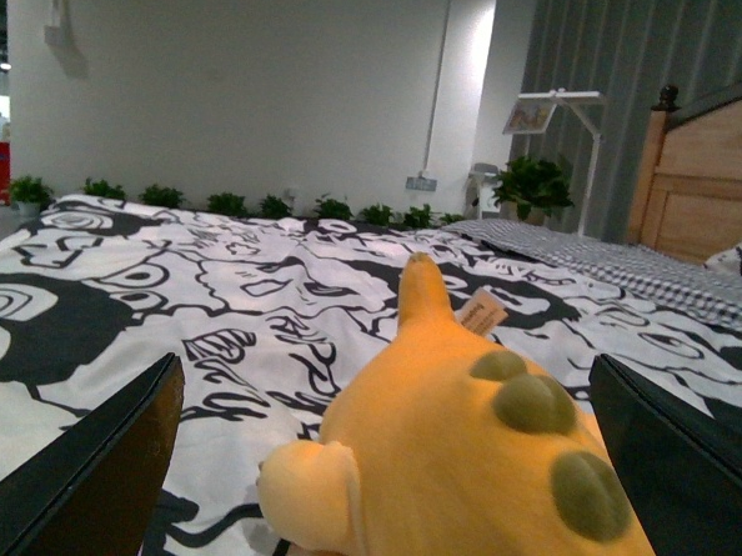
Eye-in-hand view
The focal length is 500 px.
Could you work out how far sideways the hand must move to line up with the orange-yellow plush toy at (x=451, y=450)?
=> The lateral shift required before the jaws line up with the orange-yellow plush toy at (x=451, y=450) is 2.7 cm right.
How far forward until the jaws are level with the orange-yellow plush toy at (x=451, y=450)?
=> Depth-wise, along the approach, the orange-yellow plush toy at (x=451, y=450) lies in front of the fingers by 3.1 cm.
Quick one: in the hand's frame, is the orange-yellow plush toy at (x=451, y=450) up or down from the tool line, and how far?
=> For the arm to point straight at the orange-yellow plush toy at (x=451, y=450), its up/down shift in the end effector's frame is 6.1 cm down.
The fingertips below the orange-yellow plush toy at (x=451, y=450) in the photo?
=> No.
